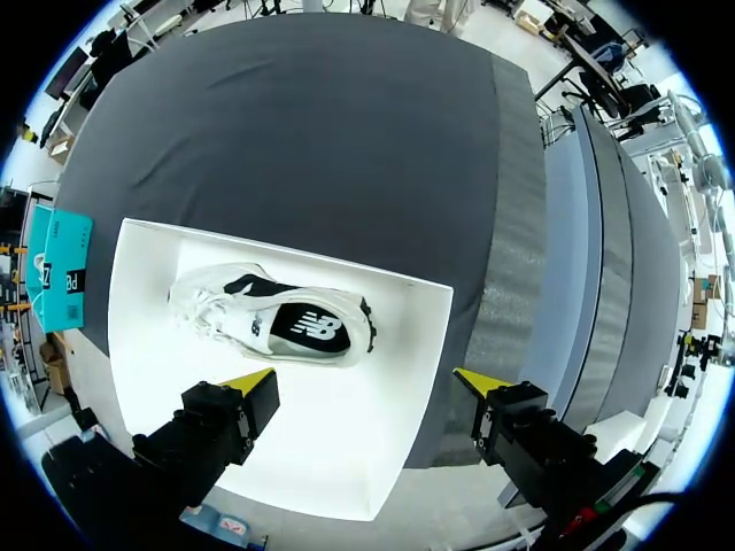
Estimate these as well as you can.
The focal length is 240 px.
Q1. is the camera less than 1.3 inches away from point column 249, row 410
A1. no

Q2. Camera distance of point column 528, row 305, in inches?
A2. 13.9 inches

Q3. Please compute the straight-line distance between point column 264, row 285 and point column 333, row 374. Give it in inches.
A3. 6.3 inches

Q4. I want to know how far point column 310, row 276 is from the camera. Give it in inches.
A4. 12.8 inches

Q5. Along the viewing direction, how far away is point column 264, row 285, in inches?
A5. 10.4 inches

